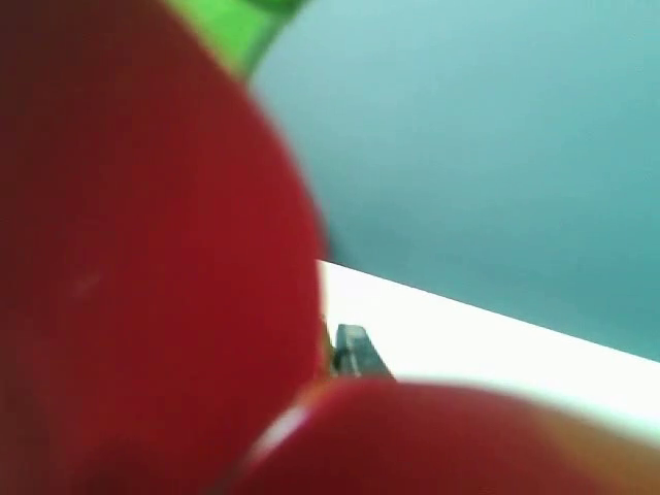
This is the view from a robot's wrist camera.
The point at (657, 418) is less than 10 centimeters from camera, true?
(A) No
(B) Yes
A
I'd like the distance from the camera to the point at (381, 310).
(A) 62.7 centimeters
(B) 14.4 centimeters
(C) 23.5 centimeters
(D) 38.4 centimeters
D
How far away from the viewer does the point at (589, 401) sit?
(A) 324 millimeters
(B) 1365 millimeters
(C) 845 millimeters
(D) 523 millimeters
A
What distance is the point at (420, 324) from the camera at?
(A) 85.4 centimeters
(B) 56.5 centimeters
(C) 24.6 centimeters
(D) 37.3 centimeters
D
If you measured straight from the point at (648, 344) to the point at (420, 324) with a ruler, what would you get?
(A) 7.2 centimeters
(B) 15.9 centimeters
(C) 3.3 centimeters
B
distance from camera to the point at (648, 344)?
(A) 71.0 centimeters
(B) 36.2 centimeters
B
